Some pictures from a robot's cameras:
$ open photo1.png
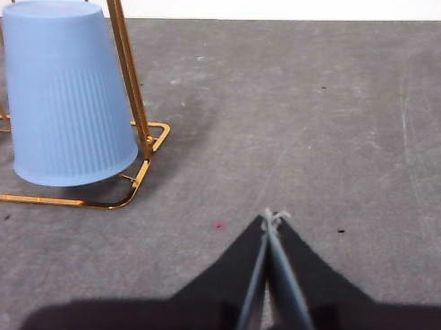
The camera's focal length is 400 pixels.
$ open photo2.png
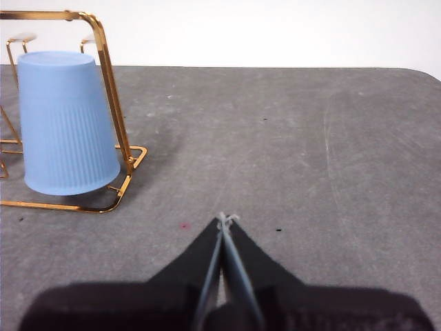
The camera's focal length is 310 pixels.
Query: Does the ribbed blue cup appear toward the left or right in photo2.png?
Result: left
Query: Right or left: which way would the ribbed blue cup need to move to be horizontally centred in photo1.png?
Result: right
